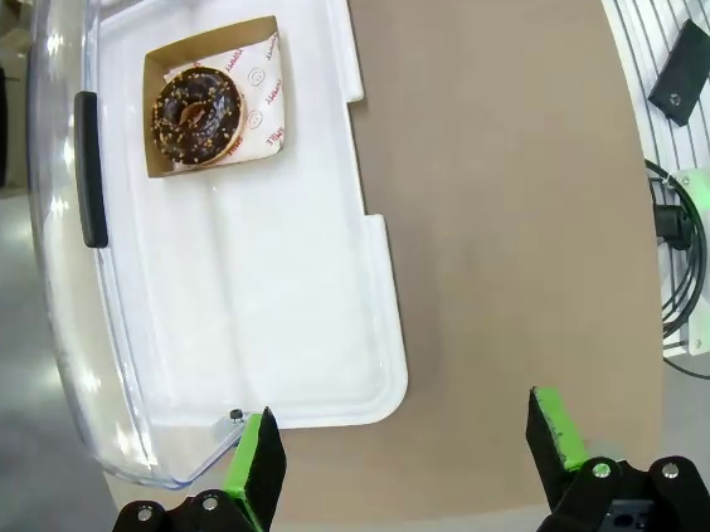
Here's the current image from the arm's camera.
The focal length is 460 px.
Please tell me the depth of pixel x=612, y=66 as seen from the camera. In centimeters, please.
It's about 34.5 cm away.
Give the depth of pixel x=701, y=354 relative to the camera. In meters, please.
0.462 m, roughly.
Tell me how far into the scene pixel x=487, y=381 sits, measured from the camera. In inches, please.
Roughly 15.4 in.
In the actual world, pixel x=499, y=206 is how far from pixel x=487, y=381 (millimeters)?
Estimated: 156 mm.
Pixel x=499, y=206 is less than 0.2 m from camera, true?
No
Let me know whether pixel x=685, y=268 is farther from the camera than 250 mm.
Yes
